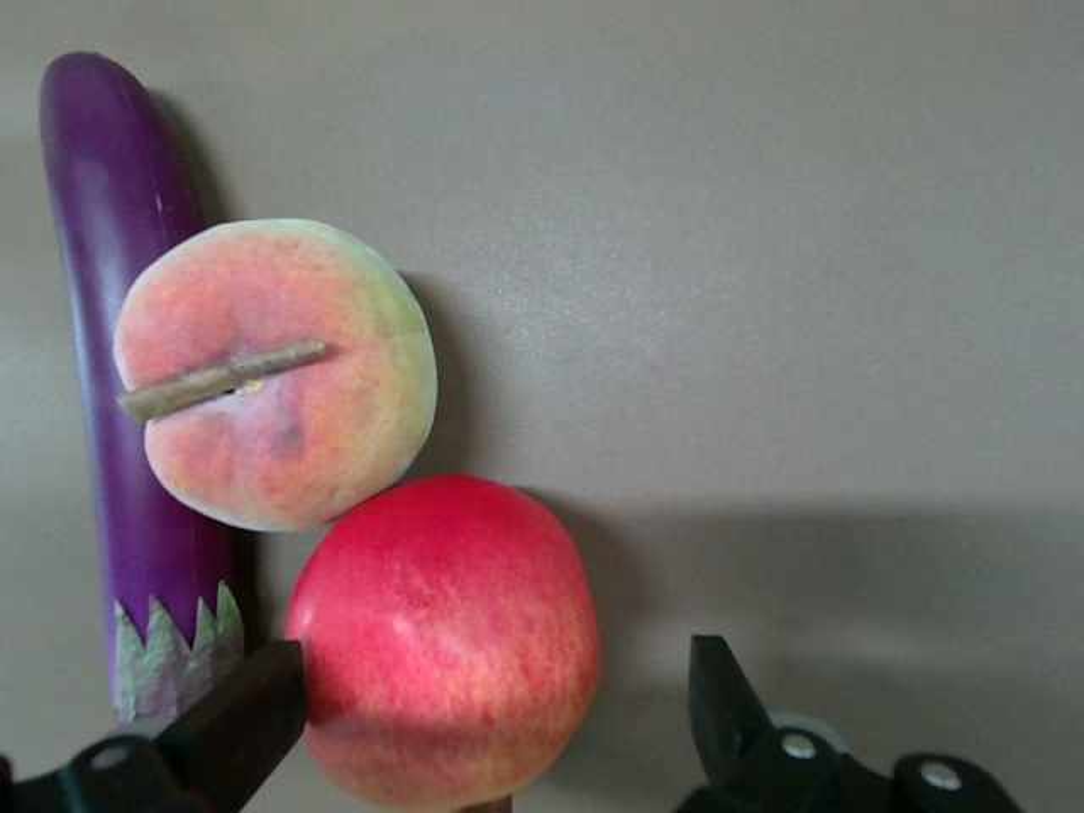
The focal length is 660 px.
In the real world, how wide is the peach at (280, 312) (cm)?
Answer: 7.2 centimetres
What's the 3D distance the peach at (280, 312) to the eggplant at (122, 190) (cm)?
Answer: 8.8 centimetres
Which is the closer of the two, the peach at (280, 312) or the eggplant at (122, 190)?
Answer: the peach
